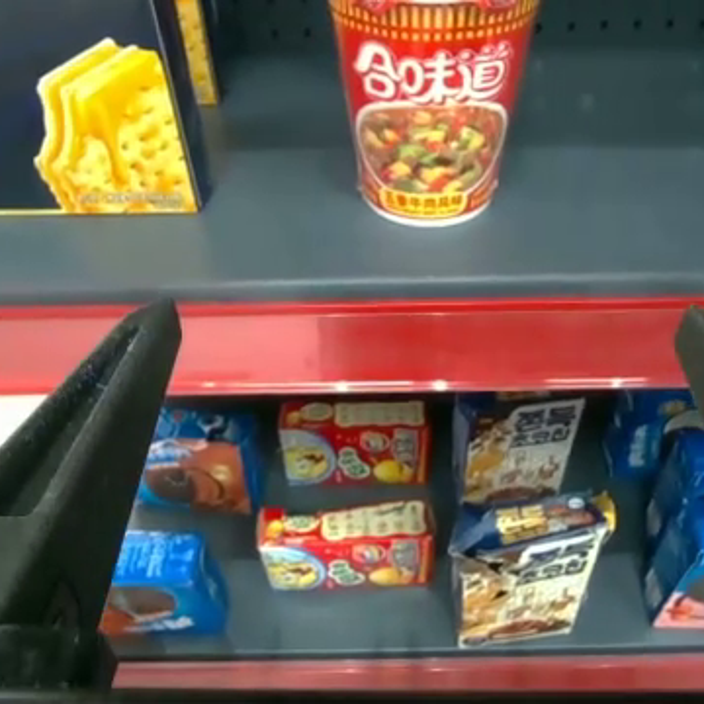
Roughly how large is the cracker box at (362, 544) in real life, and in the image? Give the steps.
True span ≈ 14.4 cm
Opposite edges: (259, 549), (431, 542)
Apparent span = √((431 - 259)² + (549 - 542)²) = 172 px
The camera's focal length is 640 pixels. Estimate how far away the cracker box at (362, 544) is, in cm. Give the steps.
Distance from the camera = focal length × true span / apparent span = 640 × 14.4 / 172 = 53.6 cm
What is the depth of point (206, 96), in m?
0.402
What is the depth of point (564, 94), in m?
0.406
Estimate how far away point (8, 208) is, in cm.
31.2
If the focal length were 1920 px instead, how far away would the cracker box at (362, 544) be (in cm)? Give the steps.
Distance from the camera = focal length × true span / apparent span = 1920 × 14.4 / 172 = 160.7 cm
